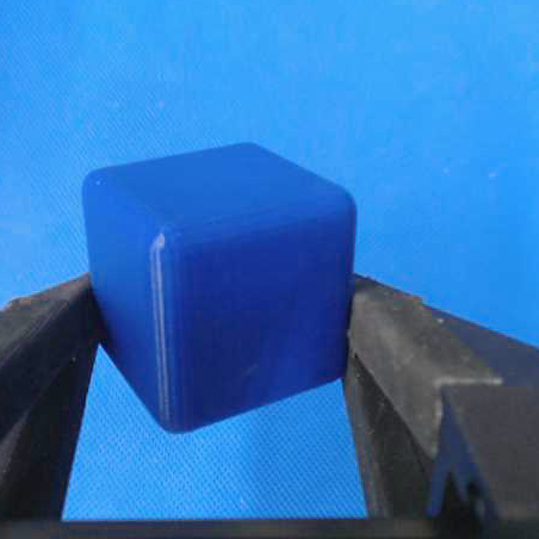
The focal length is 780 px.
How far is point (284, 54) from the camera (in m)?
0.248
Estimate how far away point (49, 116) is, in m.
0.240
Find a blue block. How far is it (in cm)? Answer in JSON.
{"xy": [223, 247], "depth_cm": 11.8}
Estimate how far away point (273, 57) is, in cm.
24.7
